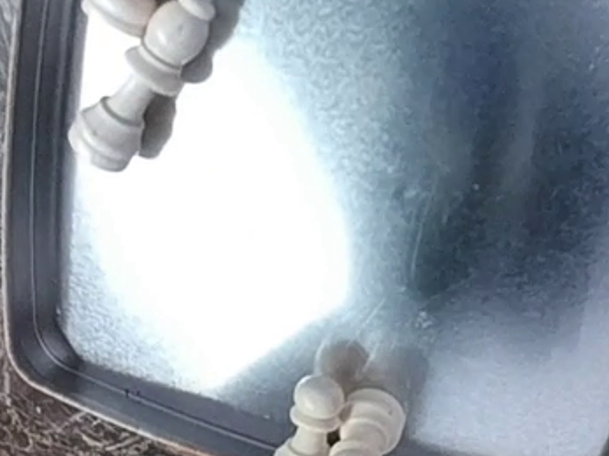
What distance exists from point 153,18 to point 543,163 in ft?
0.282

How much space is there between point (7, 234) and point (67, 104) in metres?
0.036

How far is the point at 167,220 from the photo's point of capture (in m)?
0.144

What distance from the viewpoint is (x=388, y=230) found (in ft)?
0.425

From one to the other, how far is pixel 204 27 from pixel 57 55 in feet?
0.149

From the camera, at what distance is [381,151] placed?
0.125 m

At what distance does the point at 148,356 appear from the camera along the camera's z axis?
15.8 cm

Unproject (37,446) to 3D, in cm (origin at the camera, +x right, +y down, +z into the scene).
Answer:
(-9.3, 7.5, 18.6)

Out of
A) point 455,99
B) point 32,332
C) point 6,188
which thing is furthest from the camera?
point 32,332

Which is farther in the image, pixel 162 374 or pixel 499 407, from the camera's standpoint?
pixel 162 374

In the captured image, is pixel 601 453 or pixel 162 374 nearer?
pixel 601 453

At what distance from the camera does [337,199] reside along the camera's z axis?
131 mm

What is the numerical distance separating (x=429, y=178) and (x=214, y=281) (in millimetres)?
57

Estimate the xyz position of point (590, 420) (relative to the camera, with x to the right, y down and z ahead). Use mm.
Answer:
(68, 48, 129)

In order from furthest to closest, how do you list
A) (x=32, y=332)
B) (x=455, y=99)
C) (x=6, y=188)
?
(x=32, y=332) → (x=6, y=188) → (x=455, y=99)

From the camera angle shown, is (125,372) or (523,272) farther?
(125,372)

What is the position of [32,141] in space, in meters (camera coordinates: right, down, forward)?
(-0.070, -0.021, 0.143)

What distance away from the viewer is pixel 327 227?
133 mm

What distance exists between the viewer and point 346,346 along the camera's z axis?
0.140 m

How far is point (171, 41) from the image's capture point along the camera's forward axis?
0.117 metres

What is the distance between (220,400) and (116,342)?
0.107ft

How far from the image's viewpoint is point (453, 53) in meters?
0.115
